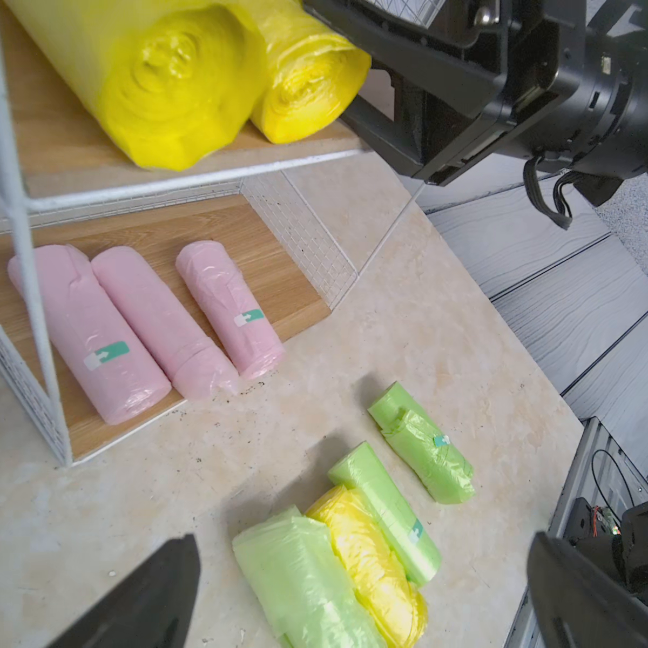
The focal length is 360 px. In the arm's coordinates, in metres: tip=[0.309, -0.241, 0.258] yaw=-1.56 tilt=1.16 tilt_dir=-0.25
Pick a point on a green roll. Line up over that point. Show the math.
Green roll: pixel (360, 471)
Where the gripper would land: (186, 597)
Gap right in the picture ~ 0.126 m
Gap up in the picture ~ 0.094 m
Picture right, in the arm's axes = (cos(yaw), sin(yaw)) = (cos(-1.56), sin(-1.56)) = (0.011, -1.000)
Picture up, in the arm's axes = (-sin(yaw), cos(yaw)) = (1.000, 0.011)
Move = gap right * picture right + gap up * picture up = 0.126 * (0.011, -1.000) + 0.094 * (1.000, 0.011) = (0.095, -0.125) m
Goal = tip + move = (0.309, -0.241) + (0.095, -0.125) = (0.404, -0.366) m
Distance to move = sqrt(0.095**2 + (-0.125)**2) = 0.157 m
Lined up already (within 0.02 m)? 0.157 >= 0.02, so no
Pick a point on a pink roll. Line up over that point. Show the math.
Pink roll: pixel (206, 266)
Where the gripper would land: (186, 597)
Gap right in the picture ~ -0.053 m (measured in the arm's xy plane; from this camera angle, the point appears right of the landing spot)
Gap up in the picture ~ 0.240 m
Picture right, in the arm's axes = (cos(yaw), sin(yaw)) = (cos(-1.56), sin(-1.56)) = (0.011, -1.000)
Picture up, in the arm's axes = (-sin(yaw), cos(yaw)) = (1.000, 0.011)
Move = gap right * picture right + gap up * picture up = -0.053 * (0.011, -1.000) + 0.240 * (1.000, 0.011) = (0.239, 0.056) m
Goal = tip + move = (0.309, -0.241) + (0.239, 0.056) = (0.548, -0.185) m
Distance to move = sqrt(0.239**2 + 0.056**2) = 0.245 m
Lined up already (within 0.02 m)? 0.245 >= 0.02, so no
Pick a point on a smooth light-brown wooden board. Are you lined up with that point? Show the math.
Smooth light-brown wooden board: pixel (223, 219)
Where the gripper would land: (186, 597)
Gap right in the picture ~ -0.050 m (measured in the arm's xy plane; from this camera angle, the point appears right of the landing spot)
Gap up in the picture ~ 0.352 m
Picture right, in the arm's axes = (cos(yaw), sin(yaw)) = (cos(-1.56), sin(-1.56)) = (0.011, -1.000)
Picture up, in the arm's axes = (-sin(yaw), cos(yaw)) = (1.000, 0.011)
Move = gap right * picture right + gap up * picture up = -0.050 * (0.011, -1.000) + 0.352 * (1.000, 0.011) = (0.351, 0.054) m
Goal = tip + move = (0.309, -0.241) + (0.351, 0.054) = (0.660, -0.187) m
Distance to move = sqrt(0.351**2 + 0.054**2) = 0.355 m
Lined up (within 0.02 m)? 0.355 >= 0.02, so no
